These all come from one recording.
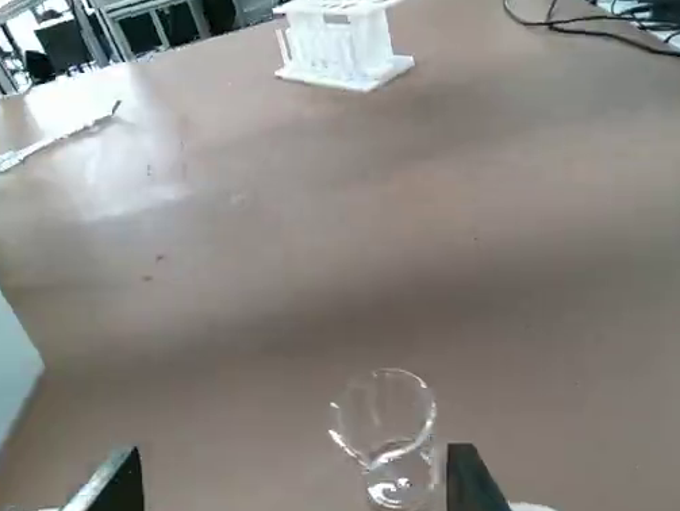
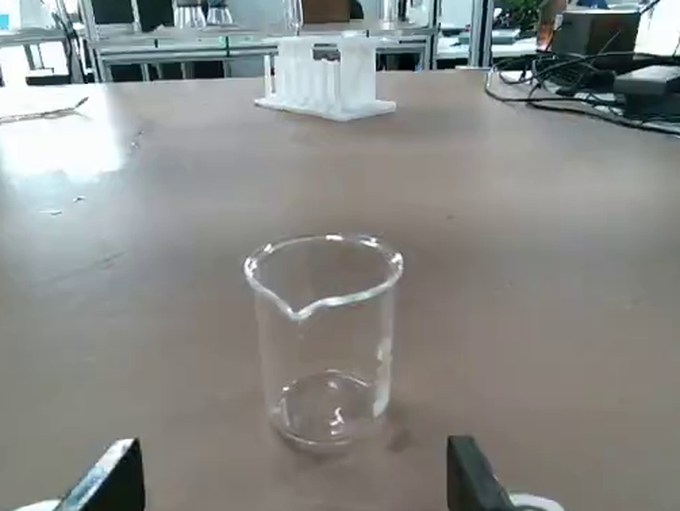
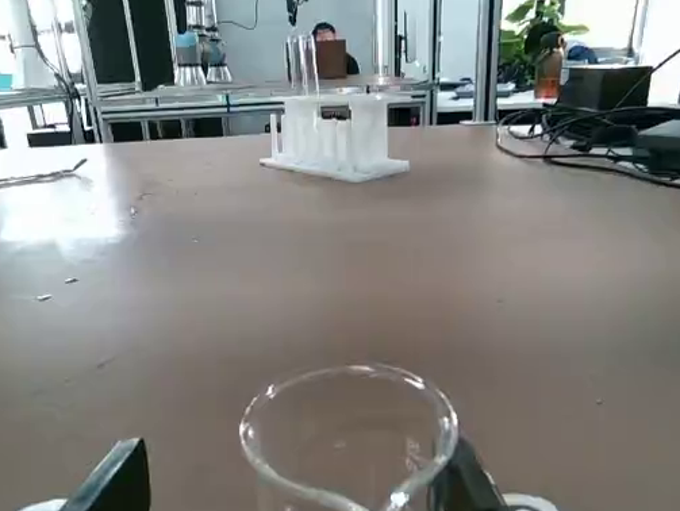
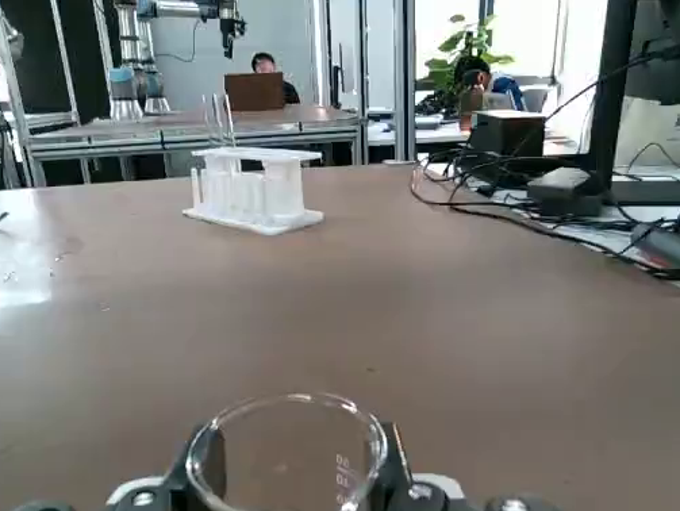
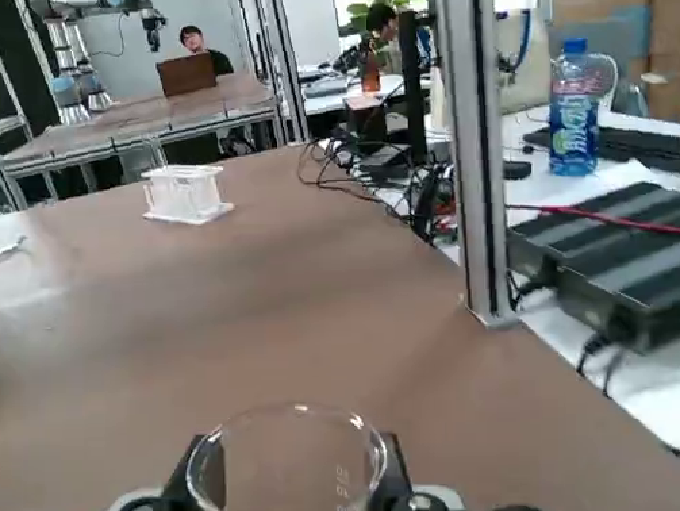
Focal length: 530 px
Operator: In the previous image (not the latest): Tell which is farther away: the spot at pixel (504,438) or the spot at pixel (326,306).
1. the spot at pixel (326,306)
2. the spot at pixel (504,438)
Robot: 1. the spot at pixel (326,306)
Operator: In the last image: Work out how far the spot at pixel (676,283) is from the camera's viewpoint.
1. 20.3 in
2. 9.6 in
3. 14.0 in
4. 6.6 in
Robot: 1. 20.3 in
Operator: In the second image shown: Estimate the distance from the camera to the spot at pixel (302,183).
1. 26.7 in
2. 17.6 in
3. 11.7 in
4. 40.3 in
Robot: 2. 17.6 in
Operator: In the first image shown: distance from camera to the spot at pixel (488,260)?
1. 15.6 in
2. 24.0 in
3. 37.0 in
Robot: 1. 15.6 in
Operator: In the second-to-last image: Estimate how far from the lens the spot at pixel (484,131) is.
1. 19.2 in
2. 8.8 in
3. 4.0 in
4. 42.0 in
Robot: 4. 42.0 in
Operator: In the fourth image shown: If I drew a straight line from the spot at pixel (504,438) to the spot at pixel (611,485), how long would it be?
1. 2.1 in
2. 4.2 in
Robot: 1. 2.1 in
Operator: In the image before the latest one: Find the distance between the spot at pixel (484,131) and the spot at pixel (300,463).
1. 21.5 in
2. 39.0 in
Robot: 2. 39.0 in
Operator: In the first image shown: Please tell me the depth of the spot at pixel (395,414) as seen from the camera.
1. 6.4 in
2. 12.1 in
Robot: 2. 12.1 in
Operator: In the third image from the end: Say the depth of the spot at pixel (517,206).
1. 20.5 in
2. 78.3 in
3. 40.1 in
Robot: 1. 20.5 in
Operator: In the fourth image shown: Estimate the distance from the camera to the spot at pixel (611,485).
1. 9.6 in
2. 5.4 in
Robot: 1. 9.6 in
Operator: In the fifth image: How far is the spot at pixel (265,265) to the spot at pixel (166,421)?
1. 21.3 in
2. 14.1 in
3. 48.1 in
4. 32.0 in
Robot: 2. 14.1 in
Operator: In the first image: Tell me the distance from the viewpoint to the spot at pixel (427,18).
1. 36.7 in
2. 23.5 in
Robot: 1. 36.7 in
